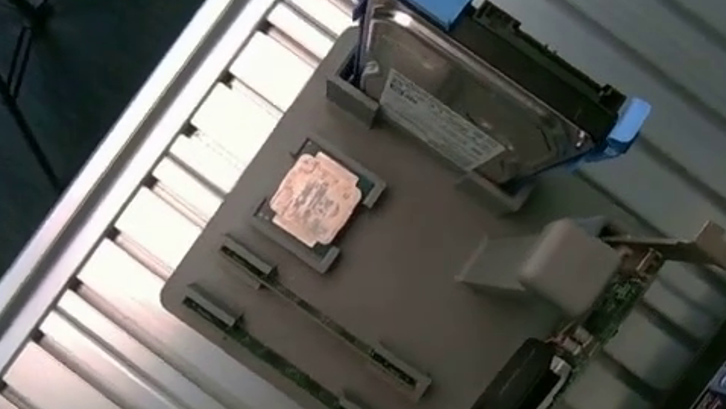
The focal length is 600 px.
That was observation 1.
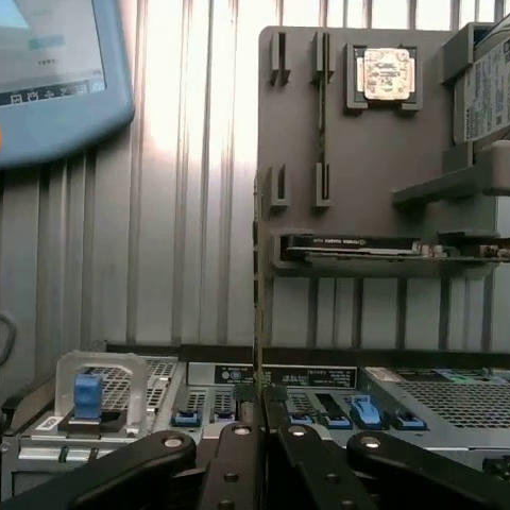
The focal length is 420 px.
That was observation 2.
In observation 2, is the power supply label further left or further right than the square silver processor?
left
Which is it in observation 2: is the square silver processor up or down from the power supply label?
up
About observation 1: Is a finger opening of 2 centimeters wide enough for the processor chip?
no
